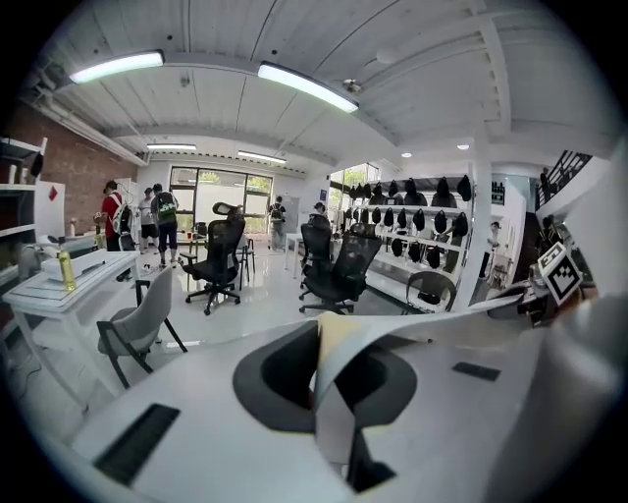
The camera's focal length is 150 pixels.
Prompt: What is the distance between the camera and pixel 401,205? In feet, please. A rough figure will do.
Response: Approximately 6ft.

Prompt: From pixel 281,286, how far is pixel 311,132? In feet, please. A rough figure will do.
Response: Approximately 10ft.

Prompt: What's the depth to pixel 329,251? In feet, please. A rough figure will do.
Response: Approximately 6ft.

